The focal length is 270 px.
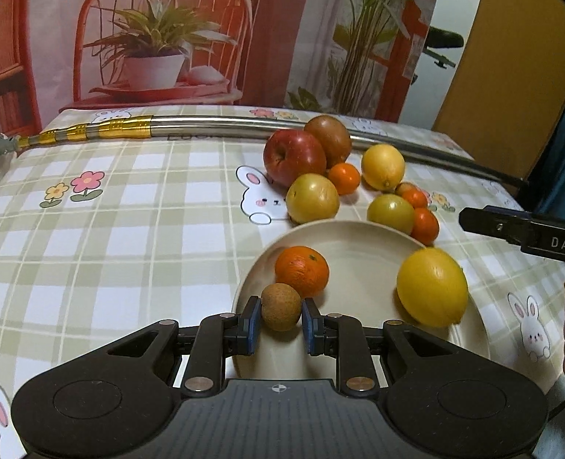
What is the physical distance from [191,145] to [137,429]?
329 millimetres

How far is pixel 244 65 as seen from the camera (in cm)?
56.6

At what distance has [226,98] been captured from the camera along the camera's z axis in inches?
24.12

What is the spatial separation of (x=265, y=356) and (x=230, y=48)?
62.6cm

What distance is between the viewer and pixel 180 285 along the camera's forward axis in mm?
185

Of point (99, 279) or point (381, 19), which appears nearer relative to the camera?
point (99, 279)

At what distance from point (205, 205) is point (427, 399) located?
23.5 centimetres

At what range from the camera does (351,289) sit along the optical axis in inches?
8.04

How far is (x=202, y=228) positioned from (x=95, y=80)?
21.66 inches

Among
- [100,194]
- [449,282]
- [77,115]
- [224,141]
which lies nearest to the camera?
[449,282]

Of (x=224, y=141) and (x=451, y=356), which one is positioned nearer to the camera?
(x=451, y=356)

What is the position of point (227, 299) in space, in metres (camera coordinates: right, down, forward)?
(-0.039, 0.049, 0.185)

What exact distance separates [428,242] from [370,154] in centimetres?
12.1

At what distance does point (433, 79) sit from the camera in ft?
2.921

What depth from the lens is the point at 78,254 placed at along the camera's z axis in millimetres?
180

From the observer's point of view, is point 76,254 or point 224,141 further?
point 224,141

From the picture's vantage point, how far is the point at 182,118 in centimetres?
32.0

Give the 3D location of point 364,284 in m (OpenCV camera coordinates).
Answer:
(0.066, 0.044, 0.209)

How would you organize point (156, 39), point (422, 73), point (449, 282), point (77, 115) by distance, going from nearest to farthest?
point (449, 282), point (77, 115), point (156, 39), point (422, 73)

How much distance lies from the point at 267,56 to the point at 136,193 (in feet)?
1.663

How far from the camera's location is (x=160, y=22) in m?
0.419

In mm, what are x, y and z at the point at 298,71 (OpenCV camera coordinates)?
(41, -399, 610)

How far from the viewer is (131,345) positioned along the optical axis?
0.252 feet
